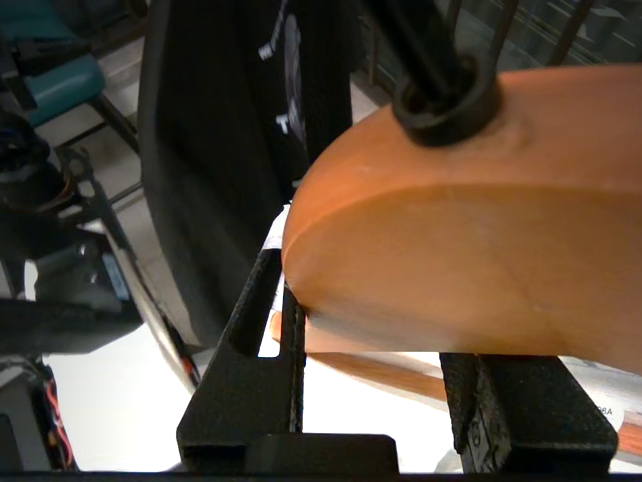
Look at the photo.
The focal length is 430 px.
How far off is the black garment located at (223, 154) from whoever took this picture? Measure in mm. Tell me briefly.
Somewhere near 385 millimetres.
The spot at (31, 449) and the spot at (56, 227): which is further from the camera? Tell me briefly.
The spot at (31, 449) is the farther one.
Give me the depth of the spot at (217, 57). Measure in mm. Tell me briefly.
About 359 millimetres.
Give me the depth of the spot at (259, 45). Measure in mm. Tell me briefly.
That's 404 millimetres.
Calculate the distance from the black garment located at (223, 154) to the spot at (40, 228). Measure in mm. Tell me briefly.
153 millimetres or so.
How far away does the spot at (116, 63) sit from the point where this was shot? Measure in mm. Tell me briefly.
I'd say 1548 millimetres.
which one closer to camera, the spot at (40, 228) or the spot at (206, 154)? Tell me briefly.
The spot at (40, 228) is in front.
